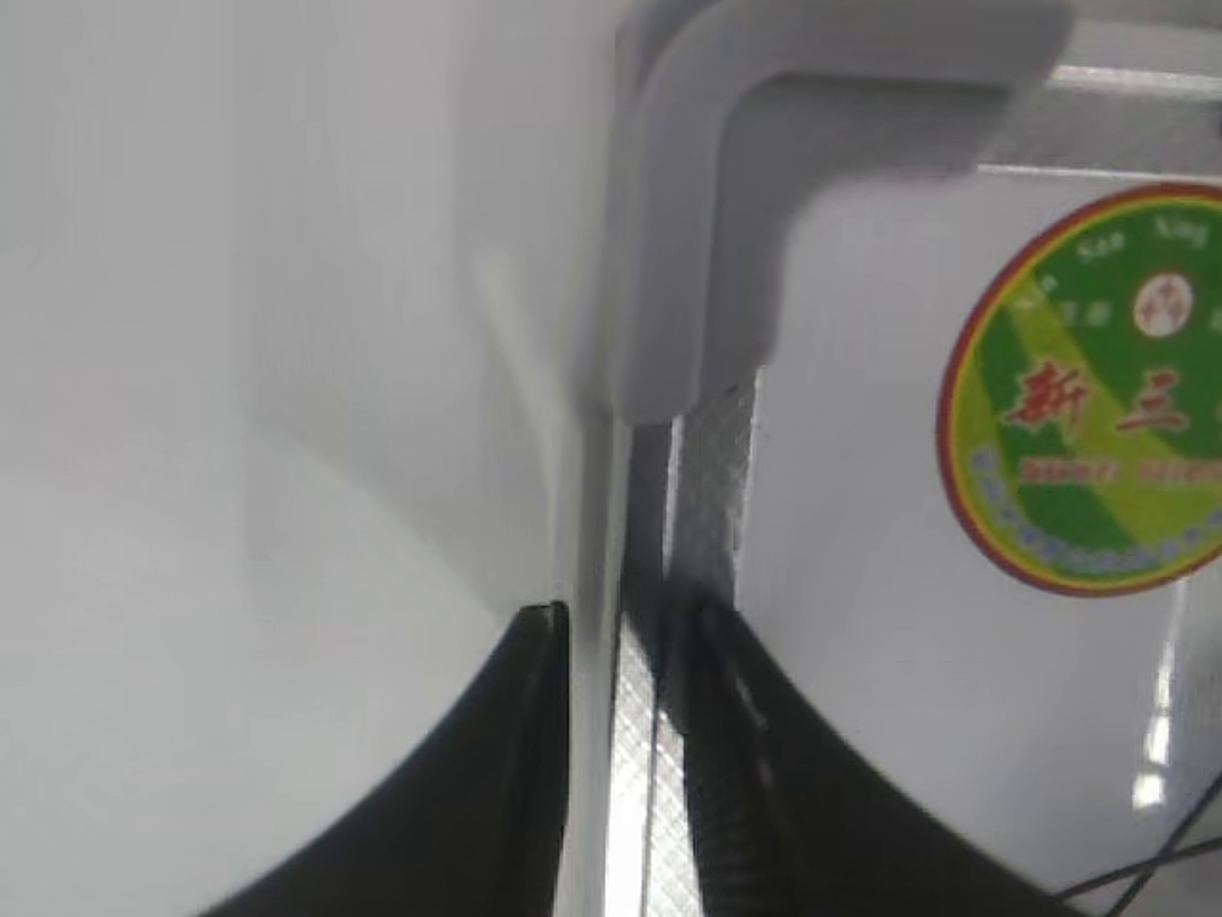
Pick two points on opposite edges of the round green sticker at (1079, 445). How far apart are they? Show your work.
Real size ≈ 5.3 cm
Edge pixels: (1079, 209), (1079, 593)
Size in the image = 593 - 209 = 384 px
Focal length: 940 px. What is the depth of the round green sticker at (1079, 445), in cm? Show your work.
Depth = focal length · real size / size in the image = 940 · 5.3 / 384 = 13.0 cm
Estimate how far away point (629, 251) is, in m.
0.106
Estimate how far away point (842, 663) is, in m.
0.130
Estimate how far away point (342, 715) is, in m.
0.125
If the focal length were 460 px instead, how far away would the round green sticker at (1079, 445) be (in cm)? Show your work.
Depth = focal length · real size / size in the image = 460 · 5.3 / 384 = 6.3 cm
